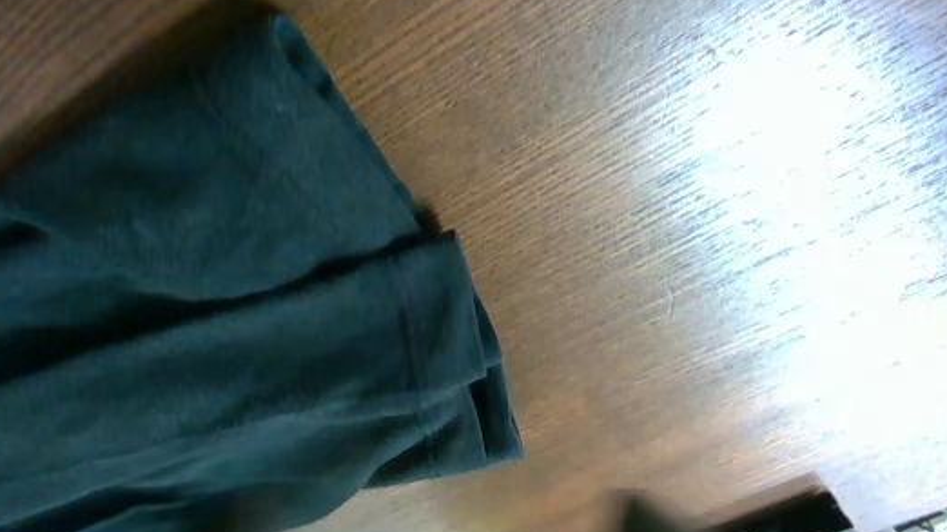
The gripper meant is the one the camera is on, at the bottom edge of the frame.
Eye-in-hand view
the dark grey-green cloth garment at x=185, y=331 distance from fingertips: 13.1cm.
